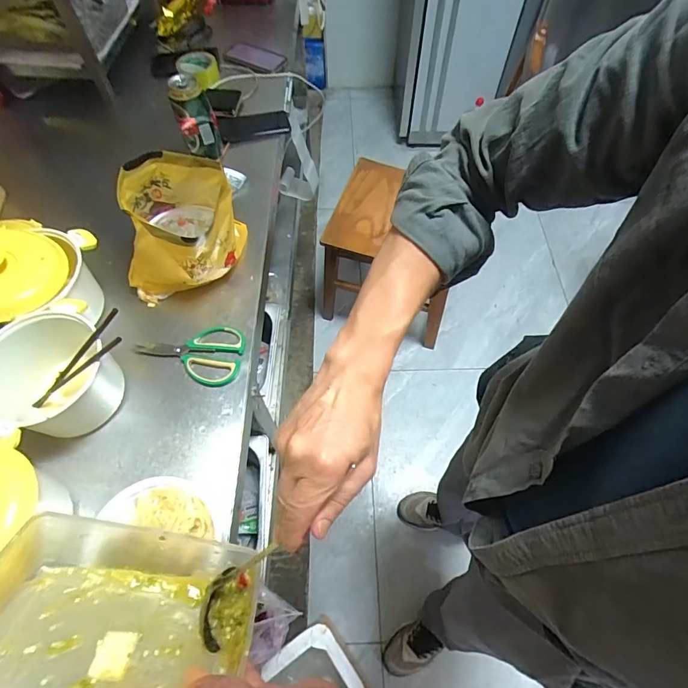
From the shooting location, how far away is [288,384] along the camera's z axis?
1488mm

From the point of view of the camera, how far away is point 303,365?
1.58 m

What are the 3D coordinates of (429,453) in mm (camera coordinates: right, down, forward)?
(284, 364, 1419)

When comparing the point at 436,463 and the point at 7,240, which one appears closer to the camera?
the point at 7,240

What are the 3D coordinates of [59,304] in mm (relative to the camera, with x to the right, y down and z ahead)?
(-421, -58, 631)

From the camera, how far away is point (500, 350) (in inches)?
63.53

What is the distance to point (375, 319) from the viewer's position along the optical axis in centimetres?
35.0

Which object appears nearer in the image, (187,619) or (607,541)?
(607,541)

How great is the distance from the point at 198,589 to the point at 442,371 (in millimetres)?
1214

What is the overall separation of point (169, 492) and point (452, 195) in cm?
50.5

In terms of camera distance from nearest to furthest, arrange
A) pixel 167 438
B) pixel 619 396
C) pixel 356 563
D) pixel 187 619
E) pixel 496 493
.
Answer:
1. pixel 619 396
2. pixel 496 493
3. pixel 187 619
4. pixel 167 438
5. pixel 356 563

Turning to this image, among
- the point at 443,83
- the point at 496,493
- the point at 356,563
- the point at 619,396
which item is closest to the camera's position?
the point at 619,396

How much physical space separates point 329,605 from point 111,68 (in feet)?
5.11

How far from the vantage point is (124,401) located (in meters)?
0.69

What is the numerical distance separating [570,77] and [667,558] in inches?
11.63

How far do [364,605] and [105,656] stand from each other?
0.98 metres

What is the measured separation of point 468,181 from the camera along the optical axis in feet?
1.16

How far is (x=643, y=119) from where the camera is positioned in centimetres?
24.0

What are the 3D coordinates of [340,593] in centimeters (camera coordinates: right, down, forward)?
(-1.1, 71.5, 122.2)

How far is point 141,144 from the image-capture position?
124.3 centimetres

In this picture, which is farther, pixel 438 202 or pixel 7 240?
pixel 7 240

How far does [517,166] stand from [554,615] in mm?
351

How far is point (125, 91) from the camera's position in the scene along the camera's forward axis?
1.13m
